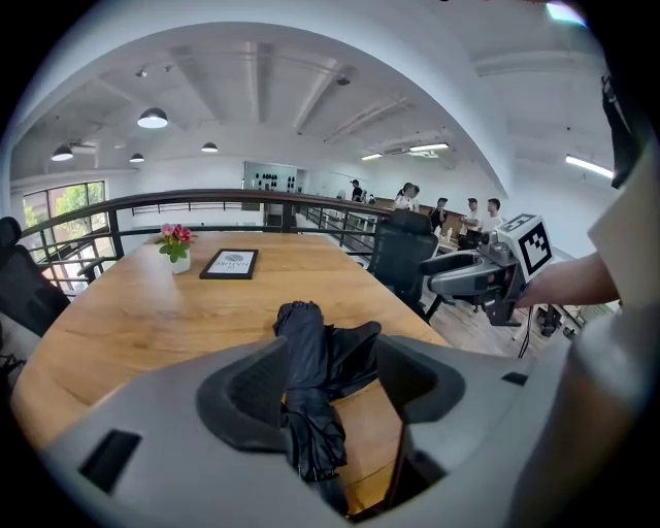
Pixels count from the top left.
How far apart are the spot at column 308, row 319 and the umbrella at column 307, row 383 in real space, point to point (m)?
0.09 meters
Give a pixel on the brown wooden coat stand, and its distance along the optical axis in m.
I can't see the brown wooden coat stand here.
